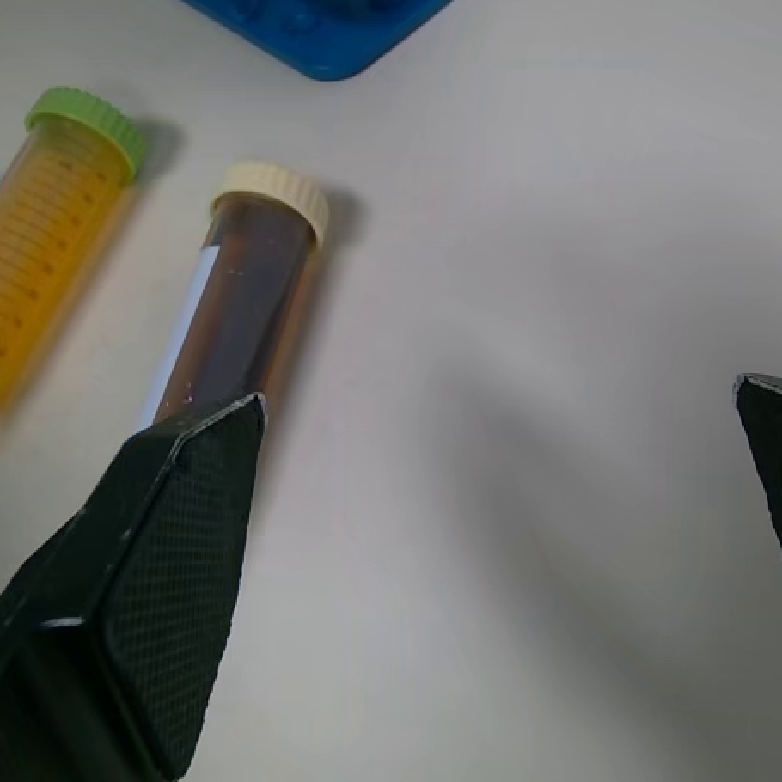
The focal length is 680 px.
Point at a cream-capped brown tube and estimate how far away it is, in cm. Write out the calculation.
Location: (268, 212)
Opposite edges: (189, 289), (283, 321)
Size in pixels = sqrt((283 - 189)^2 + (321 - 289)^2) = 99 px
Real size ≈ 2.6 cm
Depth = focal length * real size / size in pixels = 680 * 2.6 / 99 = 17.9 cm
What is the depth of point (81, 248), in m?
0.210
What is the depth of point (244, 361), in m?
0.173
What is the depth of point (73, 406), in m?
0.193
